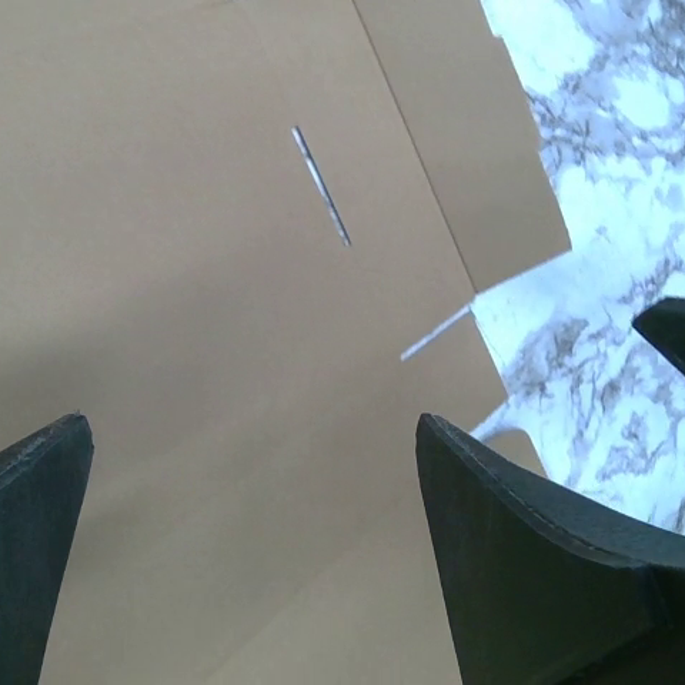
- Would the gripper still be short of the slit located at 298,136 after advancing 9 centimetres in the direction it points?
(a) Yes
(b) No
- a
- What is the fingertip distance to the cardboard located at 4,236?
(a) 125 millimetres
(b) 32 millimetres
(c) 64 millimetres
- a
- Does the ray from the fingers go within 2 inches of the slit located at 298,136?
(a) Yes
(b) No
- a
